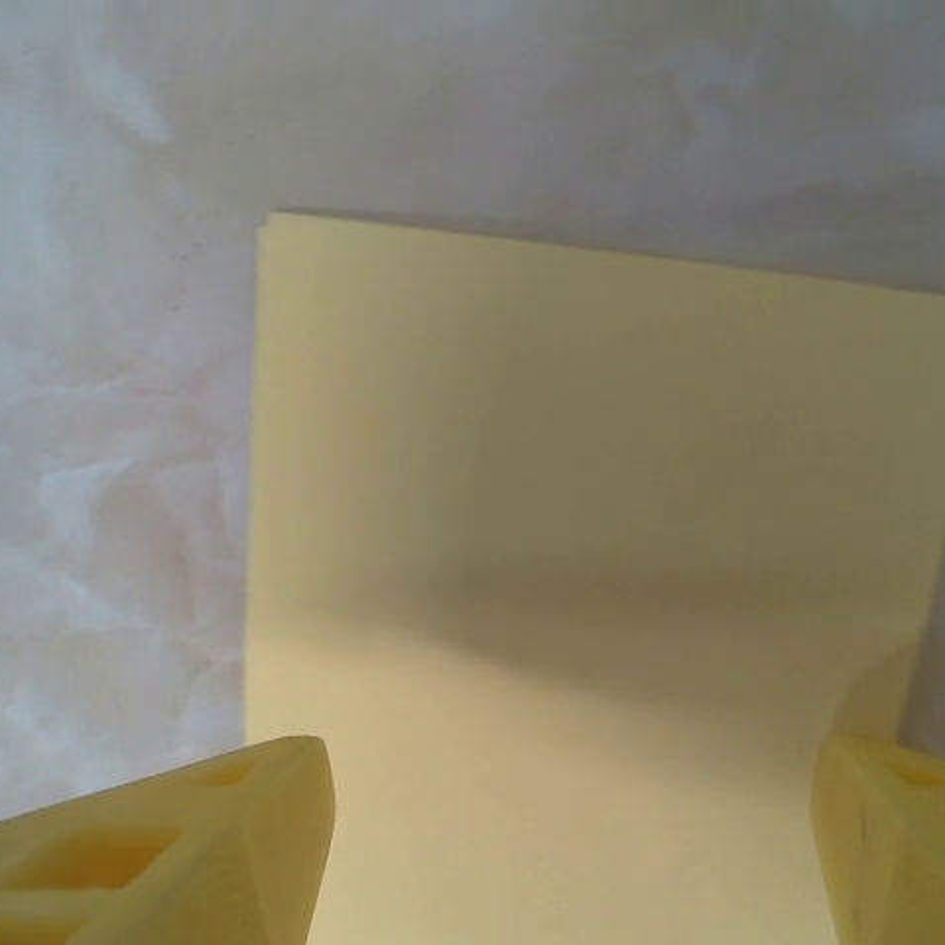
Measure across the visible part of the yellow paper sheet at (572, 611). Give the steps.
True size ≈ 9.3 cm
Edge pixels: (251, 572), (909, 653)
Size in the image = √((909 − 251)² + (653 − 572)²) = 663 px
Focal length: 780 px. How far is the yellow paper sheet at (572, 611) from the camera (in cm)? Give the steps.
Depth = focal length × true size ÷ size in the image = 780 × 9.3 ÷ 663 = 10.9 cm
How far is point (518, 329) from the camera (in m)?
0.099
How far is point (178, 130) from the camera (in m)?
0.107
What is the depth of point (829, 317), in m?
0.088
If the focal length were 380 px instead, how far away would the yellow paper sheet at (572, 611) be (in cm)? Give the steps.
Depth = focal length × true size ÷ size in the image = 380 × 9.3 ÷ 663 = 5.3 cm
